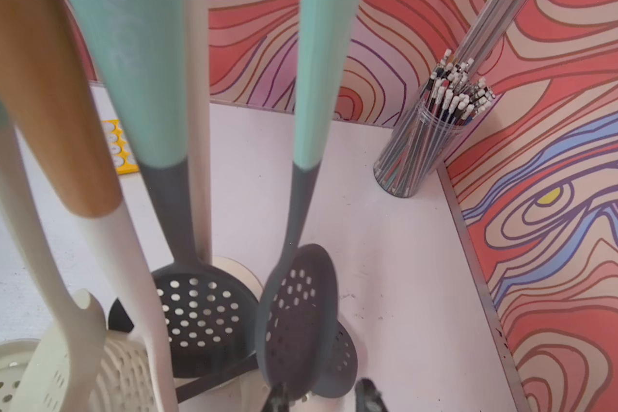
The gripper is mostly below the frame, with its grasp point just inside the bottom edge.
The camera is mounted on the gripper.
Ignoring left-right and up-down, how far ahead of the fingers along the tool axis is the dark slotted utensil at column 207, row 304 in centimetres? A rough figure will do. 12
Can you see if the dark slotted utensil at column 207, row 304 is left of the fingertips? yep
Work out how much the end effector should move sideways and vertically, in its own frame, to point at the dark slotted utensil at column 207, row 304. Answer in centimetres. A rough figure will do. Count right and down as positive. -8, 7
